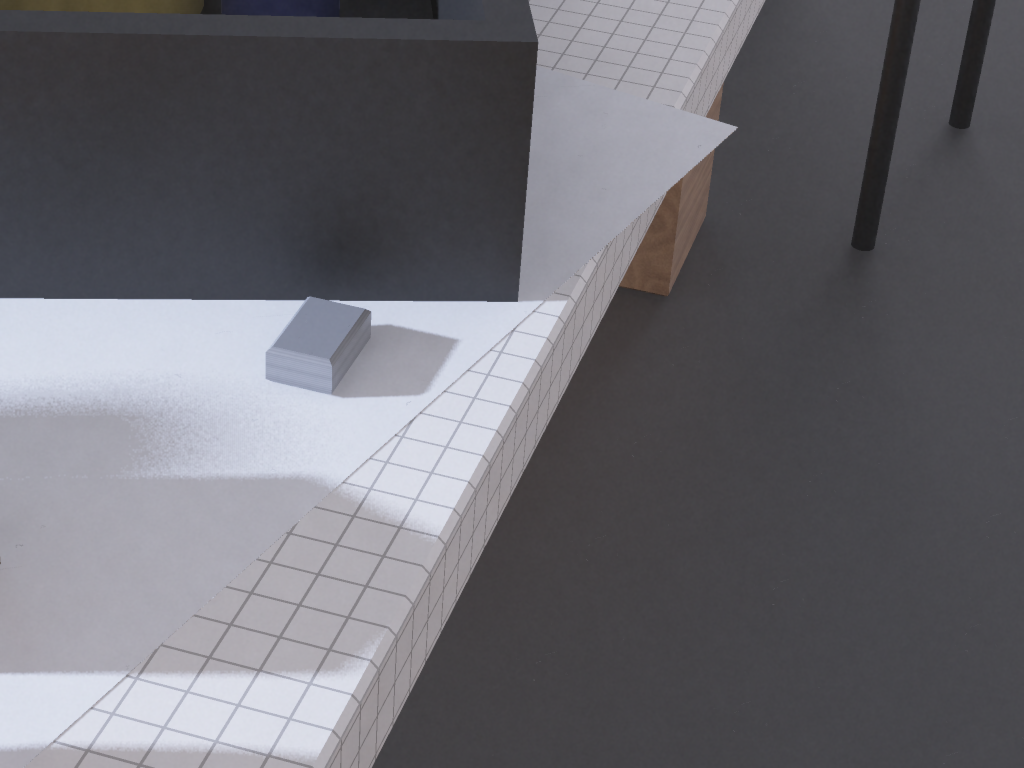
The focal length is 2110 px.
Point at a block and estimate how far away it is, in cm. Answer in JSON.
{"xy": [318, 345], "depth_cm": 51.5}
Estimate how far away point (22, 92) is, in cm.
51.1
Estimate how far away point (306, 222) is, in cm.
53.9
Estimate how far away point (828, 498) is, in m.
2.08
